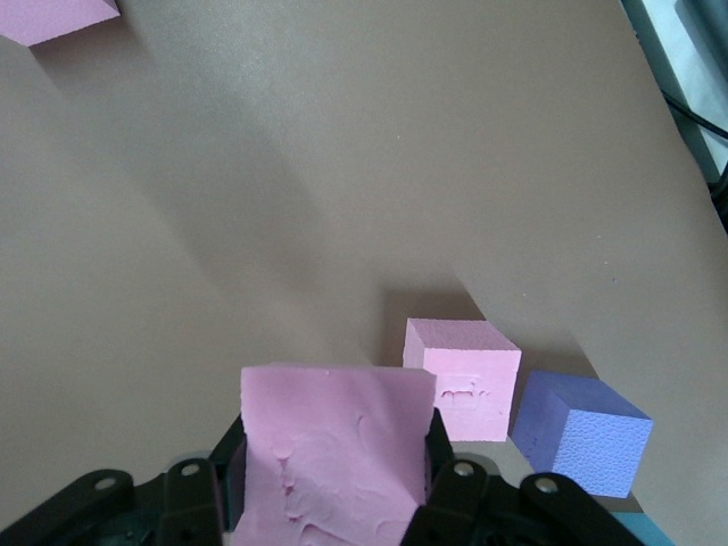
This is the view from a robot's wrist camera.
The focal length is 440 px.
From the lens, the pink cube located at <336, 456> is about 13.2 cm away.
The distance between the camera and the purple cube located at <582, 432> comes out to 28.3 cm.
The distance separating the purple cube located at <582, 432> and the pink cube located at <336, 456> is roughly 21.7 cm.
